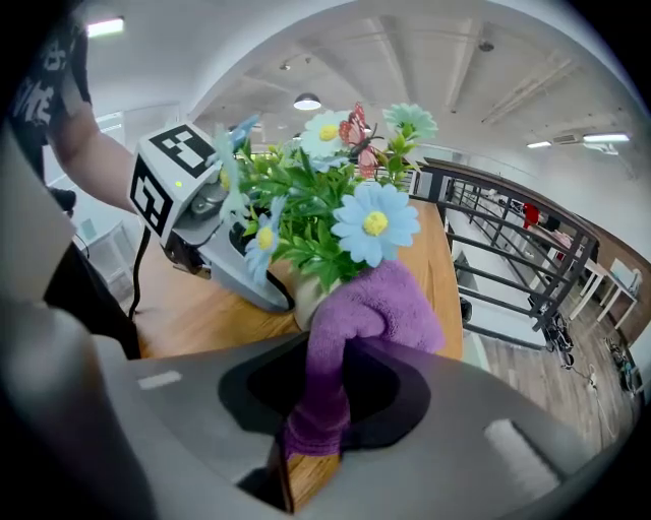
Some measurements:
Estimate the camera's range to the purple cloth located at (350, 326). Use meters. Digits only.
0.087
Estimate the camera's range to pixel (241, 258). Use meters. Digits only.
0.126
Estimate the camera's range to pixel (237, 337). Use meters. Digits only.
0.135
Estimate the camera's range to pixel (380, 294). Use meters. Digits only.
0.095
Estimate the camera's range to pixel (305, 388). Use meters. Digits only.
0.084
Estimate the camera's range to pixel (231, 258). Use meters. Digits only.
0.122
